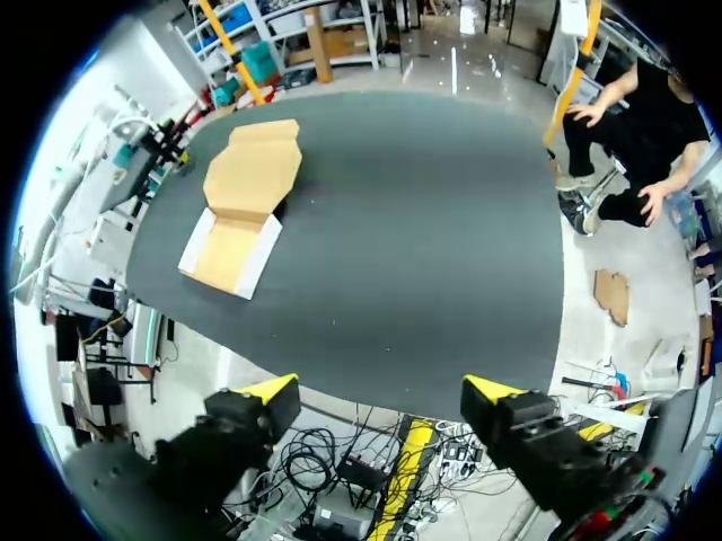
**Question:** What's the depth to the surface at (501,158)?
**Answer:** 37.7 cm

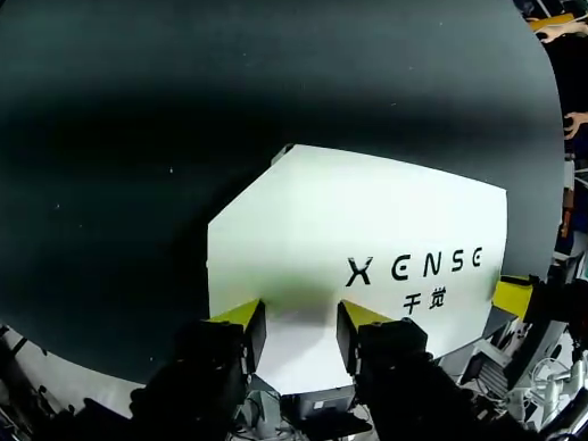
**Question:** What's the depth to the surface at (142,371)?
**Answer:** 14.5 cm

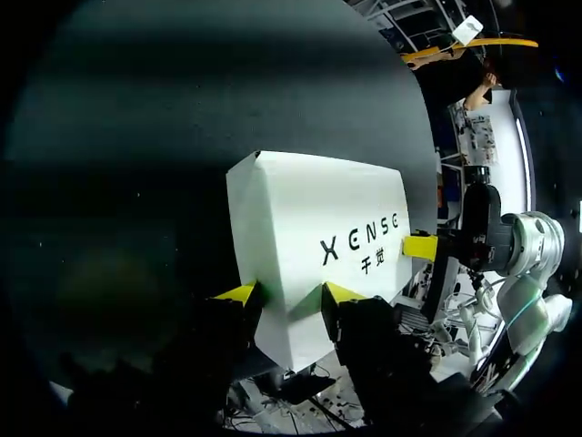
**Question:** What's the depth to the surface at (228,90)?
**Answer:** 12.1 cm

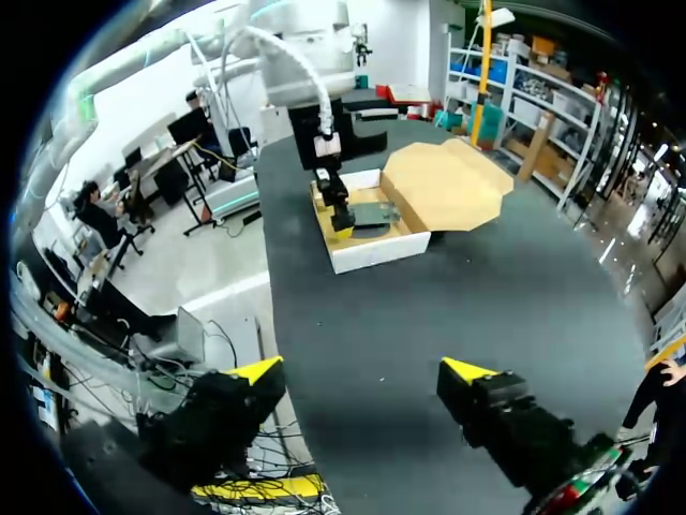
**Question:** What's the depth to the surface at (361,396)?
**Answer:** 22.1 cm

